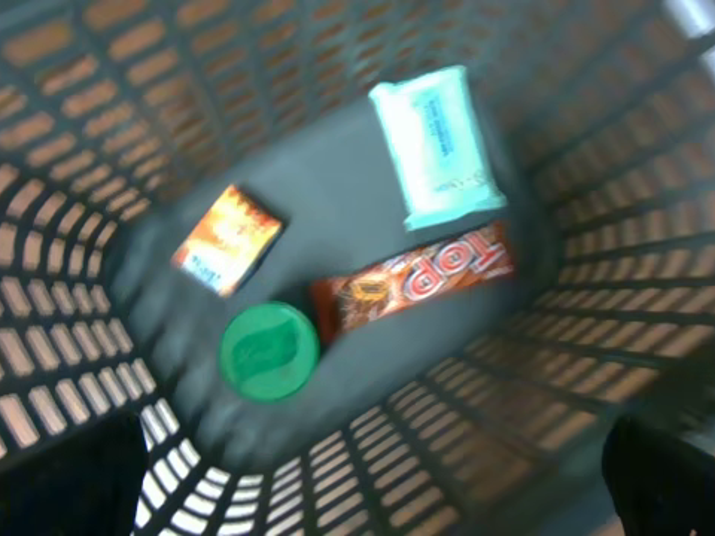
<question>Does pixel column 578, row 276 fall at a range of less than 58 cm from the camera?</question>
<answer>yes</answer>
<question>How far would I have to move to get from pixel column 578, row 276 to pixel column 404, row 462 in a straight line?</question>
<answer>21.7 cm</answer>
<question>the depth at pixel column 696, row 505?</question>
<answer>6.6 cm</answer>
